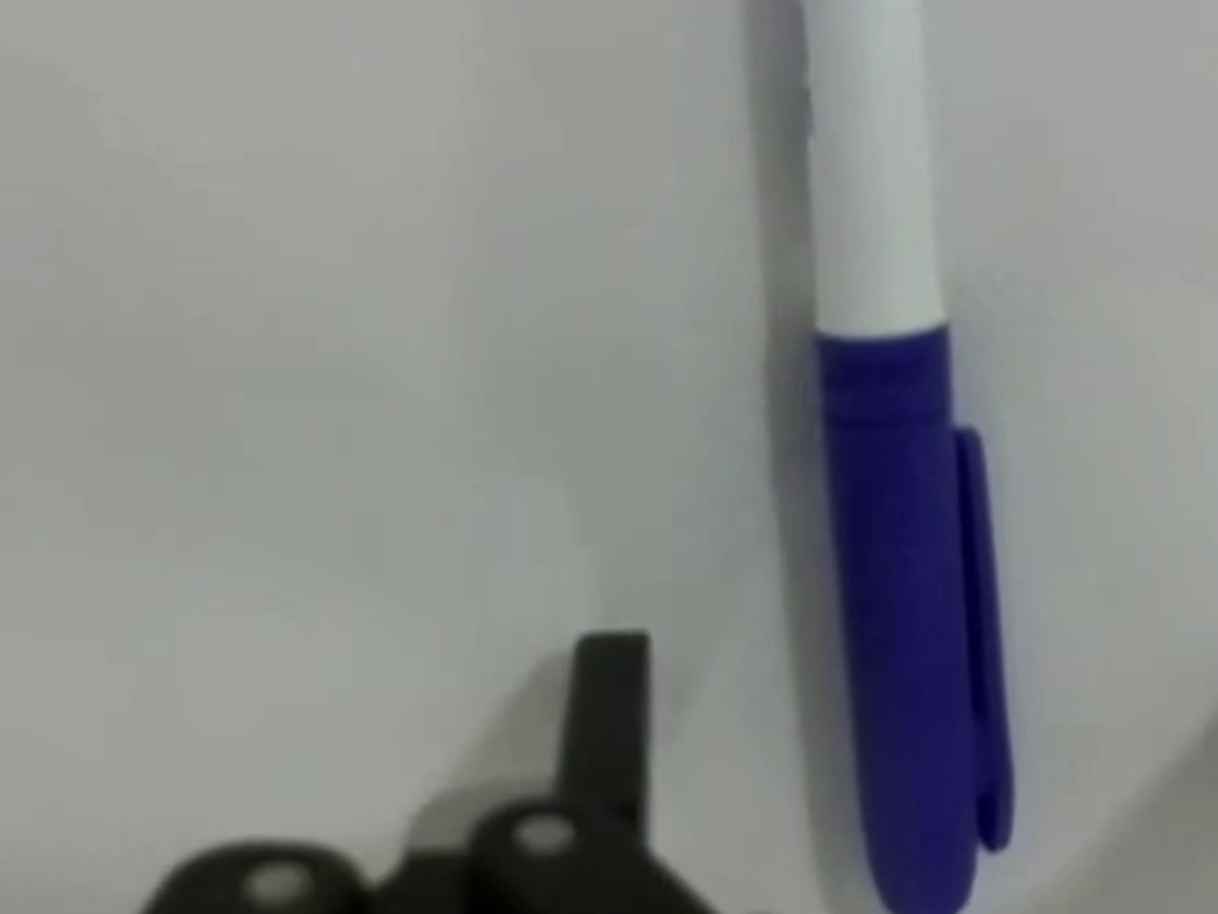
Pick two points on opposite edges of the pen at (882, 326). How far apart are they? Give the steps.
Real size ≈ 1.2 cm
Edges: (816, 333), (949, 319)
Size in the image = √((949 − 816)² + (333 − 319)²) = 134 px
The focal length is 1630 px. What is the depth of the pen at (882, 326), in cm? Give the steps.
Distance = focal length × real size ÷ size in the image = 1630 × 1.2 ÷ 134 = 14.6 cm
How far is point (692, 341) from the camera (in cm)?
15.7
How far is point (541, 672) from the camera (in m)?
0.168
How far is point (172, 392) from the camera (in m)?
0.157
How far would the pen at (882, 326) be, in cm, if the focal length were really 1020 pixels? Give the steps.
Distance = focal length × real size ÷ size in the image = 1020 × 1.2 ÷ 134 = 9.1 cm
